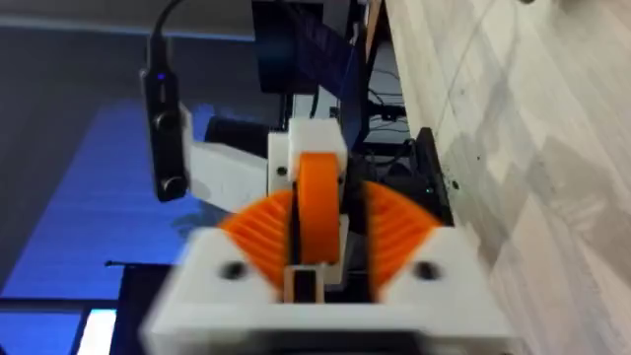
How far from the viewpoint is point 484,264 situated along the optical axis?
0.325 meters

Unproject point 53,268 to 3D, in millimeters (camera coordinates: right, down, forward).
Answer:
(-1551, 563, 2100)

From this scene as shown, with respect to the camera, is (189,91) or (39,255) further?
(189,91)

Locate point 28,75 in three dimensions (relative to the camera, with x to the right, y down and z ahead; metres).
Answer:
(-2.271, -0.755, 2.806)

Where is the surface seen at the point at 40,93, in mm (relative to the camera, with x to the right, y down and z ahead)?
(-2120, -602, 2738)

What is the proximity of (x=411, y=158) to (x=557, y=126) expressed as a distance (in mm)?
269

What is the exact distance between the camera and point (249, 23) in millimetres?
3339

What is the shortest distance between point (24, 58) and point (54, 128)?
2.650 feet

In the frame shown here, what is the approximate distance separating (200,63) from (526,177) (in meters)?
3.246

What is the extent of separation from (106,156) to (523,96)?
9.139ft

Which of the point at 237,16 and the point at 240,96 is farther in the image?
the point at 237,16

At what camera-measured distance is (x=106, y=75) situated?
2906 mm

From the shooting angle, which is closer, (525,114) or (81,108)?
(525,114)

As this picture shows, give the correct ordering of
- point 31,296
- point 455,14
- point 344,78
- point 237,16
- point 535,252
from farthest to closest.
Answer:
point 237,16, point 31,296, point 344,78, point 455,14, point 535,252

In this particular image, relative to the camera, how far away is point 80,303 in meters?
2.028

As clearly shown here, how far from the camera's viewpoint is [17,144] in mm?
2496

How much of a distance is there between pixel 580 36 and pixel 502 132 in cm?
9.7

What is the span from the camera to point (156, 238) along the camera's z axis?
227.7 cm

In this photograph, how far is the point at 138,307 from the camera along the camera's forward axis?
4.937 feet

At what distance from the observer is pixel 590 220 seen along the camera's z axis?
0.692 ft

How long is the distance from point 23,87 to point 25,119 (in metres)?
0.330

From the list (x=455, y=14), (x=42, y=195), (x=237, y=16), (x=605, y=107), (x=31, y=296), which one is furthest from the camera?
(x=237, y=16)

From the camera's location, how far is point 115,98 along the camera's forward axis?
2.806m
